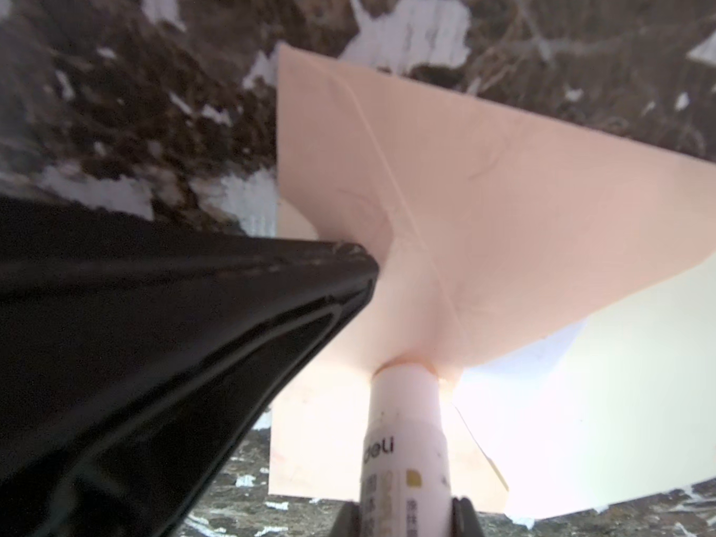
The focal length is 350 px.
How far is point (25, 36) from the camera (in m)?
0.068
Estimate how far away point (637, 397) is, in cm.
12.6
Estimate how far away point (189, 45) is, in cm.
6.9
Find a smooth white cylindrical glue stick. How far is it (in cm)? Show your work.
Pixel: (404, 444)
Edges: (360, 481), (450, 481)
Apparent size = 450 - 360 = 90 px
True size ≈ 2.3 cm
Depth = focal length × true size / apparent size = 350 × 2.3 / 90 = 8.9 cm
